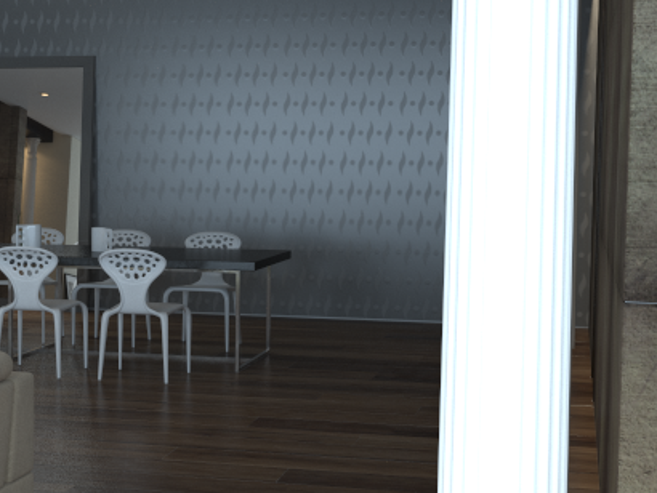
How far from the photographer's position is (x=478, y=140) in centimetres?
194

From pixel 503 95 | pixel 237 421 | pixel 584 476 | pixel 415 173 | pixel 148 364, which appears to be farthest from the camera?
pixel 415 173

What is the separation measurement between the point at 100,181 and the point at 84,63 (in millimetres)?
1069

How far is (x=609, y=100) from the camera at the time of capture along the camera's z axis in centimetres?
652

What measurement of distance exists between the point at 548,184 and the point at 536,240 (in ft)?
0.25

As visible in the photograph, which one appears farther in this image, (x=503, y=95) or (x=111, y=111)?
(x=111, y=111)

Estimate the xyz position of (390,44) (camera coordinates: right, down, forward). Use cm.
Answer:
(51, -171, 1218)

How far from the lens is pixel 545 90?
193cm

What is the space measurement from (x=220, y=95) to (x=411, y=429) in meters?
5.71

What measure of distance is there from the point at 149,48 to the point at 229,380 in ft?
15.1

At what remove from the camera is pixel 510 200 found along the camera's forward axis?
193cm

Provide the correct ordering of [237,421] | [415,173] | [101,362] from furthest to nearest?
[415,173], [101,362], [237,421]

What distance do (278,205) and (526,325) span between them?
1052 cm

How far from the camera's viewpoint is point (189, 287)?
10.2 metres

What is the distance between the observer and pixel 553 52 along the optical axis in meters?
1.93

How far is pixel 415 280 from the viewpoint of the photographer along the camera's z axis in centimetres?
1226

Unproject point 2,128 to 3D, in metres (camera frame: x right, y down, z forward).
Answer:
(-2.96, -1.08, 12.73)

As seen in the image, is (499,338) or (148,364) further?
(148,364)

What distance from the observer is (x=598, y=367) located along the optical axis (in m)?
7.23

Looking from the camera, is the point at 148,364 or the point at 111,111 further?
the point at 111,111

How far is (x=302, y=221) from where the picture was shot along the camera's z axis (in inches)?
488

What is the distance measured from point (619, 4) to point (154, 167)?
7.67m

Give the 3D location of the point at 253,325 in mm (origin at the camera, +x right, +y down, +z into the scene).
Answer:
(-620, 658, 11777)
